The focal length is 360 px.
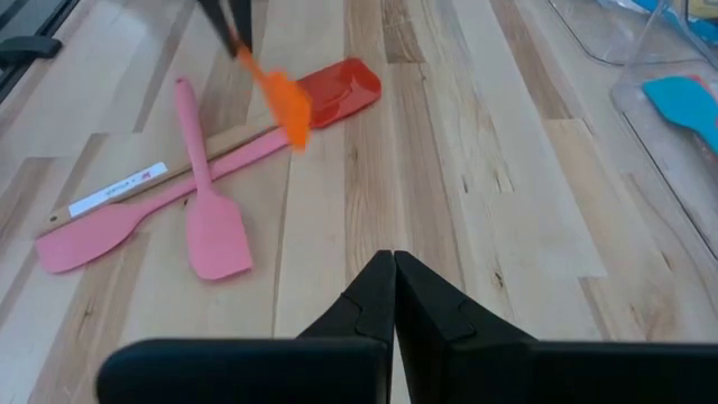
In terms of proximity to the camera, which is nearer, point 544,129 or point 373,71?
point 544,129

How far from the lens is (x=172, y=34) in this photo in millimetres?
399

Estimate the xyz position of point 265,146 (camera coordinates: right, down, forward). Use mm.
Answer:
(-77, -47, 300)

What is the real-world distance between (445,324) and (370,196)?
0.712ft

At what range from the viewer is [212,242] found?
0.250 m

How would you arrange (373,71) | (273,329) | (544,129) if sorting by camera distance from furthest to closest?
1. (373,71)
2. (544,129)
3. (273,329)

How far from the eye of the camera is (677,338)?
22.0 cm

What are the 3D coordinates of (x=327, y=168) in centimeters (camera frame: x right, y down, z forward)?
(-2.5, -2.8, 29.3)

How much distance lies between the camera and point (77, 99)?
1.113 feet

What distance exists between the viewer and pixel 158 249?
0.253 meters

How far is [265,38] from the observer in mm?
394

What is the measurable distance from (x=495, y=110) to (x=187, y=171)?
269mm

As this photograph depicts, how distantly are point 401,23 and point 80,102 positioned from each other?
1.097ft

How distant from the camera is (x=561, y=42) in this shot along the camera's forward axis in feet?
1.277

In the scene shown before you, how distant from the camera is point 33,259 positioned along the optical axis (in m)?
0.249

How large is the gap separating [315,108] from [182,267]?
0.170 metres

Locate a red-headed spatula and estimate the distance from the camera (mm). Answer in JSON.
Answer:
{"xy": [336, 90], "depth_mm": 336}

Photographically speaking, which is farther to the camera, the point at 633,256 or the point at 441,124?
the point at 441,124
